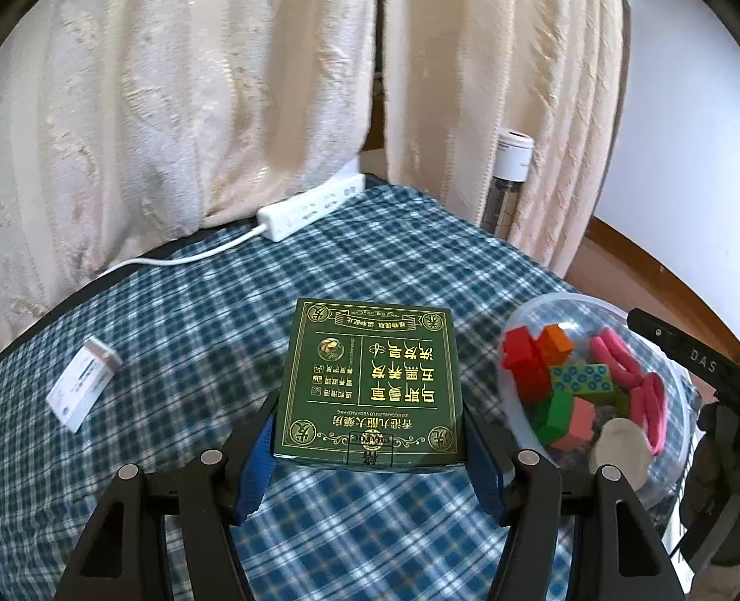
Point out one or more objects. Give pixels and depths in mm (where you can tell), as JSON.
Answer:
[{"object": "clear plastic bowl", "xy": [555, 312]}, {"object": "green box", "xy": [372, 384], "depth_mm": 104}, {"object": "white power strip", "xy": [312, 206], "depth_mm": 414}, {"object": "small white box", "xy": [83, 384]}]

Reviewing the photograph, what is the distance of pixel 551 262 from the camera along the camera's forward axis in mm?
1323

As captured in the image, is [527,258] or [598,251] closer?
[527,258]

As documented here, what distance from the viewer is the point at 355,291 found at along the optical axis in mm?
316

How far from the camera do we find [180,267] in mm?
357

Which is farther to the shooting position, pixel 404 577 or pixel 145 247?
pixel 145 247

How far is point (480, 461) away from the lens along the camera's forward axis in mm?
78

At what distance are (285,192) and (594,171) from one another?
1.292 metres

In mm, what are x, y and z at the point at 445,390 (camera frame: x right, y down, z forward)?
(28, 32, 105)

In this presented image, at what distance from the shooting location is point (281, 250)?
37.7cm

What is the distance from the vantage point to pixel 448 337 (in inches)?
4.66

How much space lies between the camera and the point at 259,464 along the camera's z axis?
0.079 meters

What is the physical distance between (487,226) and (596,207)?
208.9 cm

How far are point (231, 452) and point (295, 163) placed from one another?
36.6 centimetres

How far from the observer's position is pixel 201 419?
8.10 inches

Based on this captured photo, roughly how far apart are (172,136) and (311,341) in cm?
32.4

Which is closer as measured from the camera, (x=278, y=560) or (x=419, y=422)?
(x=419, y=422)

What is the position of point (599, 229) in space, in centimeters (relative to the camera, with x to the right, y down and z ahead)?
(189.2, -61.7, 194.9)
